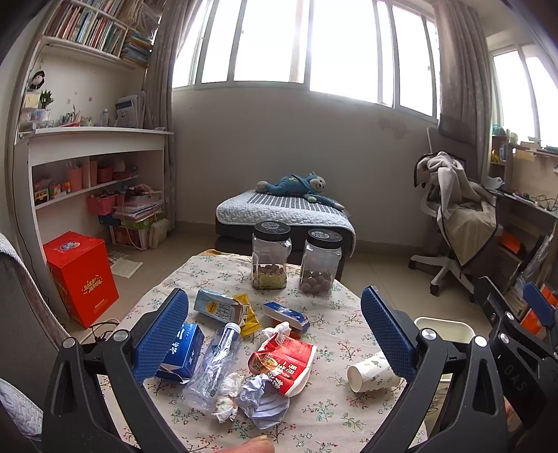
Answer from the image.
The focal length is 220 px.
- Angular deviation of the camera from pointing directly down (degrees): 71 degrees
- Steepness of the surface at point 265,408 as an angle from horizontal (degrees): 22 degrees
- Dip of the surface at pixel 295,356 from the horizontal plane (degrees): 7 degrees
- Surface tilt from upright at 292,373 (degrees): 58 degrees
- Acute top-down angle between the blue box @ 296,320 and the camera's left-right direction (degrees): 32 degrees
